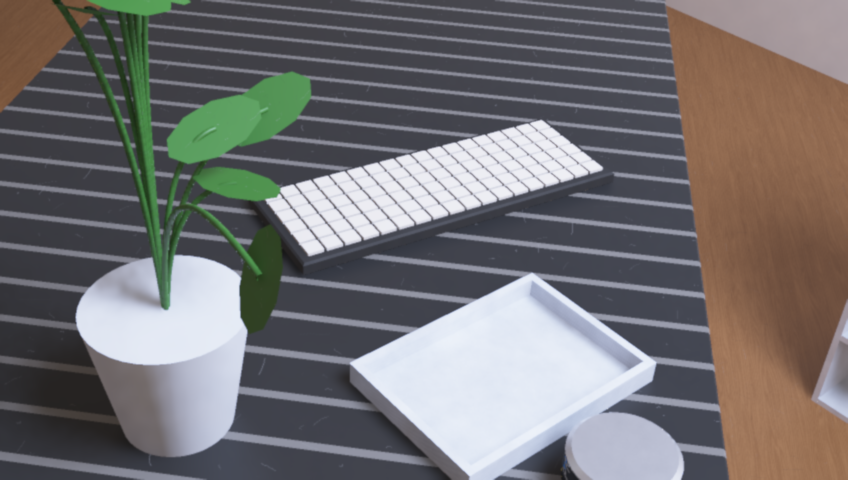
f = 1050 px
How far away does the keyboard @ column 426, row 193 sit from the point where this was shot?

1.050 m

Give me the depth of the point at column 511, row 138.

1.150 m

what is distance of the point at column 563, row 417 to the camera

0.802 m

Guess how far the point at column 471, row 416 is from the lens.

0.822 m

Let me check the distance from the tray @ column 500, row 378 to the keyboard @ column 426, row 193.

0.256 m

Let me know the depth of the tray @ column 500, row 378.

0.859 m

